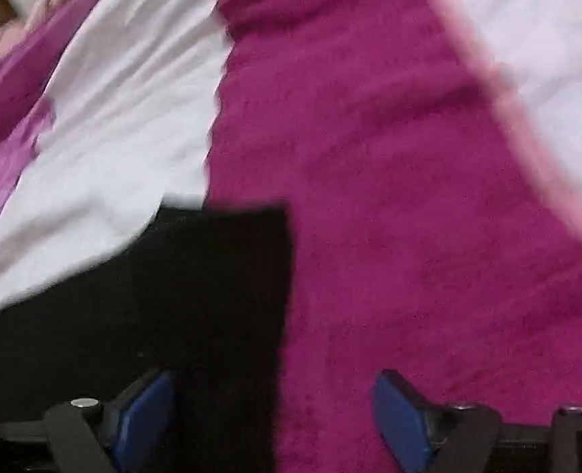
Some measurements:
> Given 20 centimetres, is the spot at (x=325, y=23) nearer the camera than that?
Nope
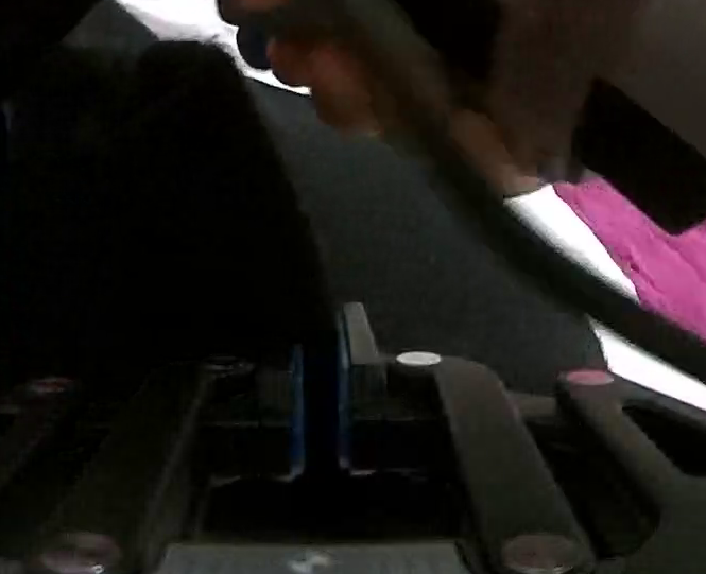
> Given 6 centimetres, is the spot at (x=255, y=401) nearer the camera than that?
Nope
